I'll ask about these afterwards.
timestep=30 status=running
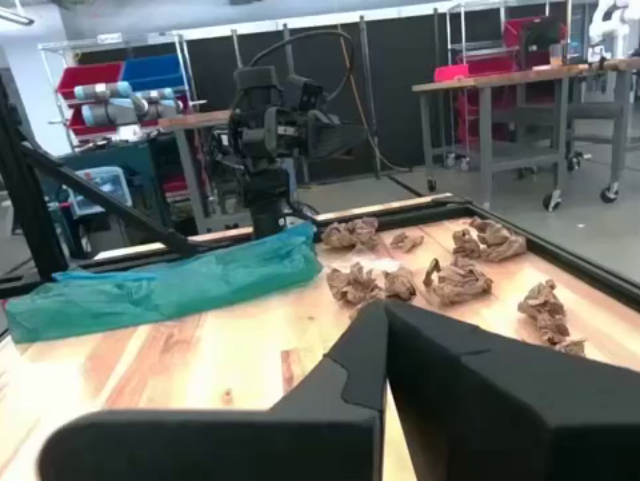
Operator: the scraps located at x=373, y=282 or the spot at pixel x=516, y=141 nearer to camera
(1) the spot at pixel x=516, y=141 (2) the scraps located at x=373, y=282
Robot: (2) the scraps located at x=373, y=282
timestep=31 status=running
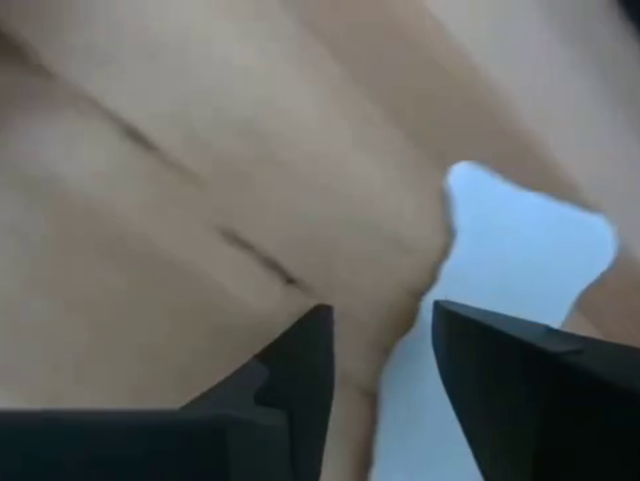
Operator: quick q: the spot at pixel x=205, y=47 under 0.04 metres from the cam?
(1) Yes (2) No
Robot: (2) No
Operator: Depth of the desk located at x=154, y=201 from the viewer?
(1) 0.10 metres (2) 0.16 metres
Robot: (1) 0.10 metres
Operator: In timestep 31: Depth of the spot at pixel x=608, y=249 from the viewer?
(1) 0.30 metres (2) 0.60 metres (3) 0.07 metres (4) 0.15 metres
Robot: (4) 0.15 metres
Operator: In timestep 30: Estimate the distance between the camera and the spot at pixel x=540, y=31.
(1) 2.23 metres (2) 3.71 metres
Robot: (2) 3.71 metres
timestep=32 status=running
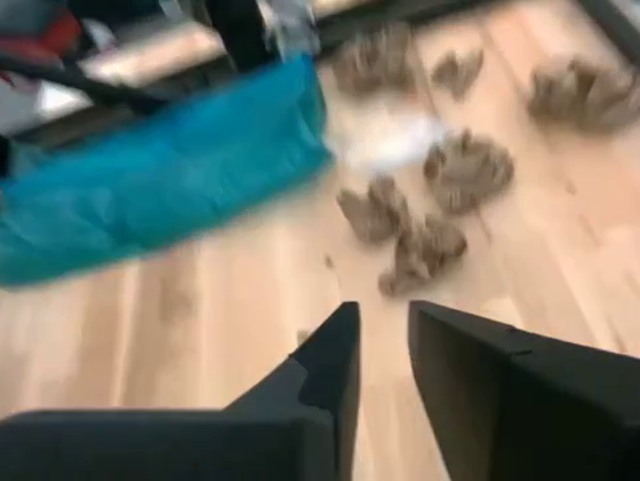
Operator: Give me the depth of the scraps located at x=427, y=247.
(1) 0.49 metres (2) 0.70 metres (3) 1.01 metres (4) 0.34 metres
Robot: (4) 0.34 metres
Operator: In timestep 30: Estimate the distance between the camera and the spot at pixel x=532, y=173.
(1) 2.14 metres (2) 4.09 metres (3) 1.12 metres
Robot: (2) 4.09 metres
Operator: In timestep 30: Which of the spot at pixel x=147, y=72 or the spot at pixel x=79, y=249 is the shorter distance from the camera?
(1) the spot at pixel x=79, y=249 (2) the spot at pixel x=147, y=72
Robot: (1) the spot at pixel x=79, y=249
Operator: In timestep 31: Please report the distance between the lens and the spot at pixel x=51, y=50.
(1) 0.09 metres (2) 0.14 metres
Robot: (1) 0.09 metres
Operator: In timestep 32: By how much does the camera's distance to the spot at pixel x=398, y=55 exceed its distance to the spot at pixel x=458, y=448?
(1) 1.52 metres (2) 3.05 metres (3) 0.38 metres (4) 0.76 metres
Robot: (3) 0.38 metres
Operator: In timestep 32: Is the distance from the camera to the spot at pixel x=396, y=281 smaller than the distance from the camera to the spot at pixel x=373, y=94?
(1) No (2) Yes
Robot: (2) Yes
